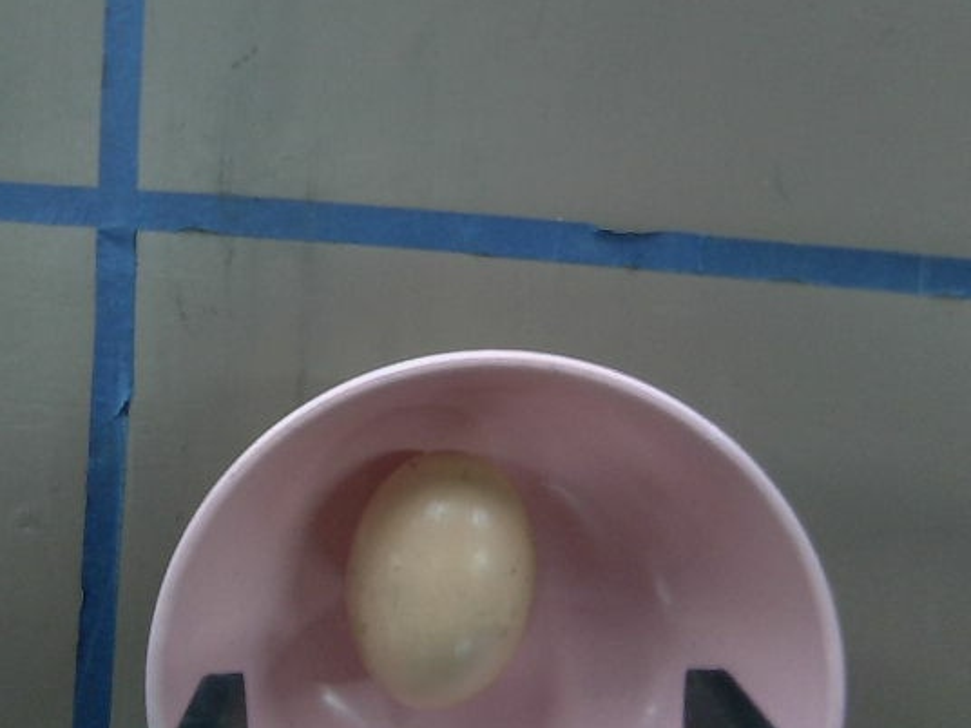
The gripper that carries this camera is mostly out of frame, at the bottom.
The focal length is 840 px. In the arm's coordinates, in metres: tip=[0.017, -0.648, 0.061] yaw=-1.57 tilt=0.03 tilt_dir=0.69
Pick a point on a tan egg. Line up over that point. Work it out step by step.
Tan egg: pixel (441, 565)
Where the gripper would land: (455, 658)
Gap right in the image ≈ -0.003 m
Gap up in the image ≈ 0.020 m
Image right, in the arm's axes = (cos(yaw), sin(yaw)) = (cos(-1.57), sin(-1.57)) = (0.001, -1.000)
Image up, in the arm's axes = (-sin(yaw), cos(yaw)) = (1.000, 0.001)
Move = gap right × image right + gap up × image up = -0.003 × (0.001, -1.000) + 0.020 × (1.000, 0.001) = (0.020, 0.003) m
New position = tip + move = (0.017, -0.648) + (0.020, 0.003) = (0.037, -0.645) m
Length of the move = √(0.020² + 0.003²) = 0.02022 m
Lined up to begin with (within 0.02 m)? 0.02022 ≥ 0.02, so no
